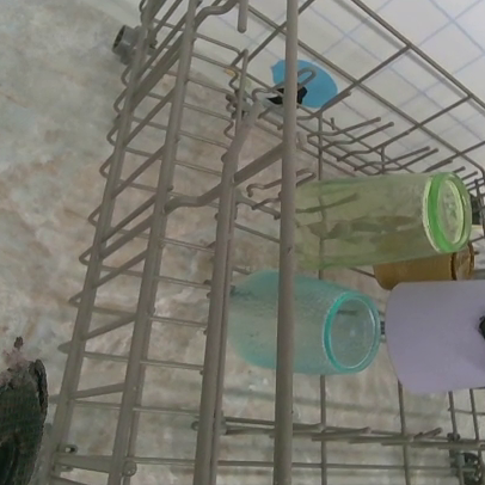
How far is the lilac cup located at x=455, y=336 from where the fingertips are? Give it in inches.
About 10.7 in.
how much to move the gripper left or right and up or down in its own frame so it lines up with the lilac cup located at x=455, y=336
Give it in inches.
5.3 in right, then 5.8 in down.
